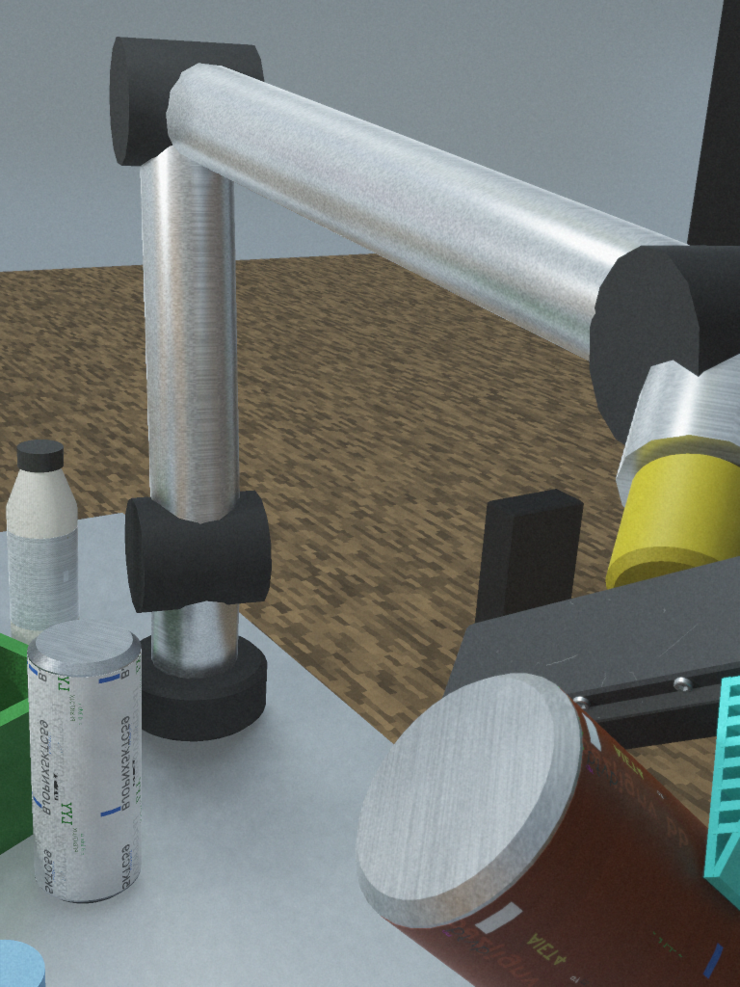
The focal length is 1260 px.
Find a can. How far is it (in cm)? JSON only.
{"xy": [86, 759], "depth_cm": 59.1}
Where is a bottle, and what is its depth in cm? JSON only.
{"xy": [41, 543], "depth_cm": 83.6}
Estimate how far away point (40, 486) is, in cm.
83.0
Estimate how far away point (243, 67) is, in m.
0.701
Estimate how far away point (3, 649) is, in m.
0.710
